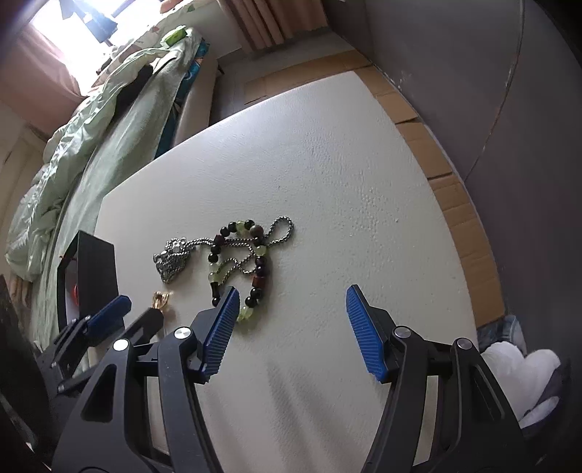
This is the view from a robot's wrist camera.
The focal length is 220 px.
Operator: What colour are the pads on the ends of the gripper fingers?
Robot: Blue
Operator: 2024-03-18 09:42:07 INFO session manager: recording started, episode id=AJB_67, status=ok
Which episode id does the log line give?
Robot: AJB_67
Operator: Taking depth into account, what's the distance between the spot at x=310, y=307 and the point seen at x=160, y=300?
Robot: ~138 millimeters
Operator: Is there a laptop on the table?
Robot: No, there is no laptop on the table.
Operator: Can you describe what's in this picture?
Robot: A gripper with blue-tipped fingers reaches over a pale table where a beaded loop and a silvery chain-like piece of jewellery lie.
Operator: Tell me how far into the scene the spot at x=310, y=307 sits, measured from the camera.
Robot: Depth: 133 millimeters.
